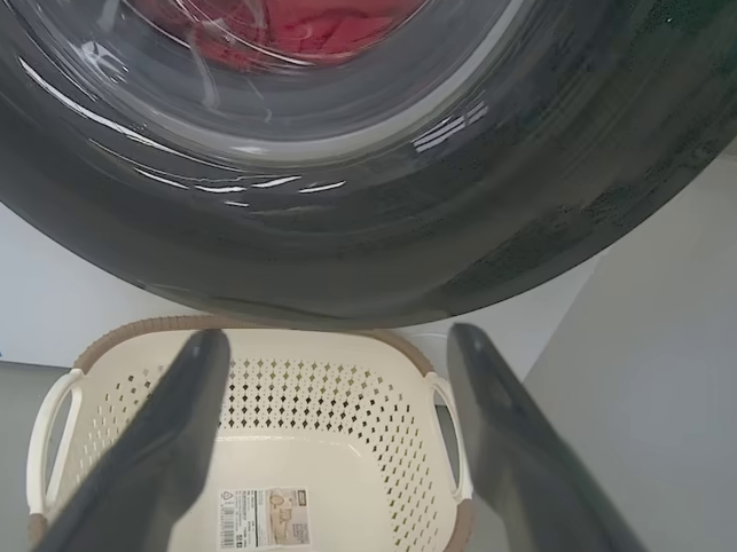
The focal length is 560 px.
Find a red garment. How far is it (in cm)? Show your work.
Location: (323, 16)
Opposite edges: (141, 12), (405, 17)
Span in pixels = sqrt((405 - 141)^2 + (17 - 12)^2) = 264 px
Real span ≈ 19.6 cm
Depth = focal length * real span / span in pixels = 560 * 19.6 / 264 = 41.6 cm
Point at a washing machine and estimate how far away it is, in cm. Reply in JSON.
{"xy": [283, 88], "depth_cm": 39.6}
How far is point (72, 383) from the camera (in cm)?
41.3
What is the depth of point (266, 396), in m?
0.551
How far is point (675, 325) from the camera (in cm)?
80.7
